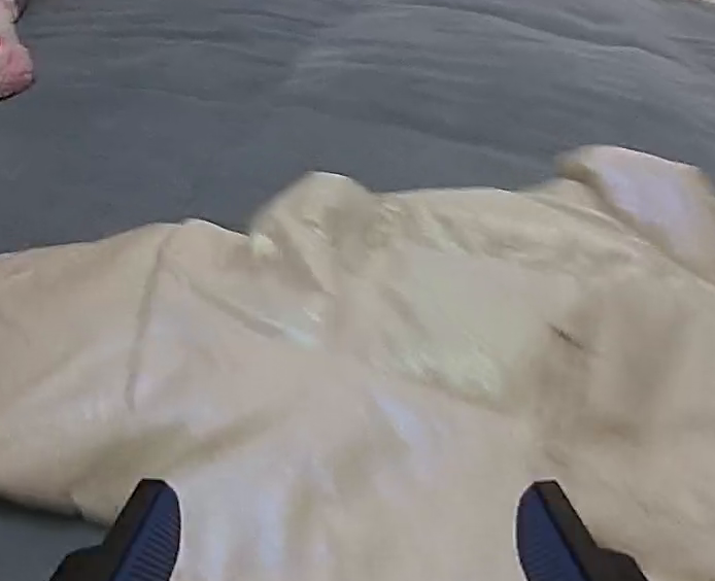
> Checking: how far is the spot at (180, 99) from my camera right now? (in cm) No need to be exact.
53 cm
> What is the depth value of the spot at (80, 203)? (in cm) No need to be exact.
42 cm
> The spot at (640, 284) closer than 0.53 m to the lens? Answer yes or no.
yes
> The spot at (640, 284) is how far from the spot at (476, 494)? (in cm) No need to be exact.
12 cm
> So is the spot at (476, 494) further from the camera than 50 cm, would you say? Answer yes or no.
no
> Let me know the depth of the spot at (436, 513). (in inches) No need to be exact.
8 in
